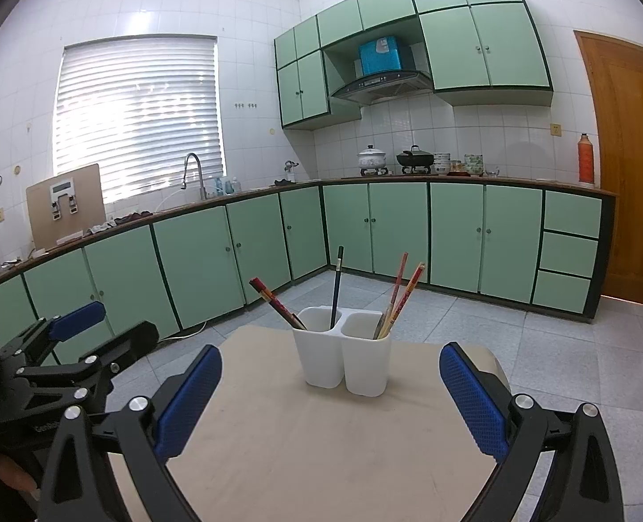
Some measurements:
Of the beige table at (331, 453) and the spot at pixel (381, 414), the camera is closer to the beige table at (331, 453).
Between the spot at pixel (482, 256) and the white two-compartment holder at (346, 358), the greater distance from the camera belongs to the spot at pixel (482, 256).
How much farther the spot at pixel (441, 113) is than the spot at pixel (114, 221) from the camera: 1.8 ft.
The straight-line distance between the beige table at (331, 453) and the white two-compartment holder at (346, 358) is 0.5 ft.
